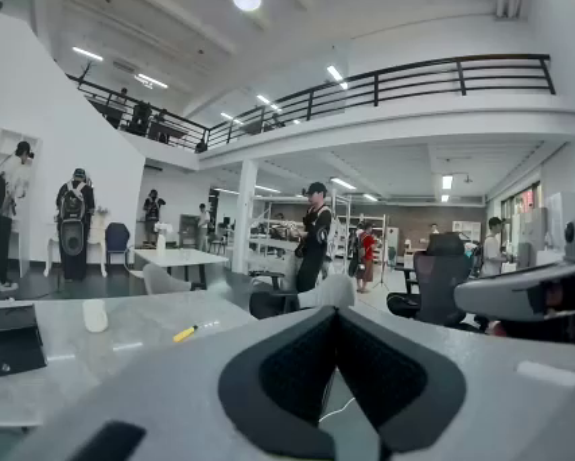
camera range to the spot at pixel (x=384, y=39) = 256.0 centimeters
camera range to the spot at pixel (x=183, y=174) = 628.8 centimeters
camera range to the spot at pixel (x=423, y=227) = 529.5 centimeters
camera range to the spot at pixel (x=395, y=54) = 242.8 centimeters
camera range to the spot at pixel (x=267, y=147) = 387.3 centimeters
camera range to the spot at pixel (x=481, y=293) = 10.6 centimeters
